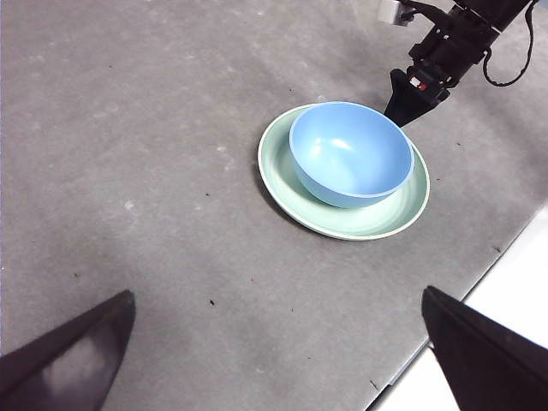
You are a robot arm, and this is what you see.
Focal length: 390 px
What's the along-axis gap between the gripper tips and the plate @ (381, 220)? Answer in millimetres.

I'd say 294 millimetres.

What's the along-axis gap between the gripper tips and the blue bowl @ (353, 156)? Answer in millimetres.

I'd say 360 millimetres.

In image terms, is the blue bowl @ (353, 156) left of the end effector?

no

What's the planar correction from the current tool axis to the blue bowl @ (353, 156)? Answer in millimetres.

The gripper should go 88 millimetres right and 38 millimetres down.

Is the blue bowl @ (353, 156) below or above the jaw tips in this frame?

The blue bowl @ (353, 156) appears above the jaw tips in the frame.

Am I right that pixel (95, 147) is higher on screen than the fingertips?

Yes.

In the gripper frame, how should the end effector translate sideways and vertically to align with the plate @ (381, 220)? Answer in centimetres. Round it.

To center the plate @ (381, 220) on the tool axis, the gripper moves 11 centimetres right and 10 centimetres down.

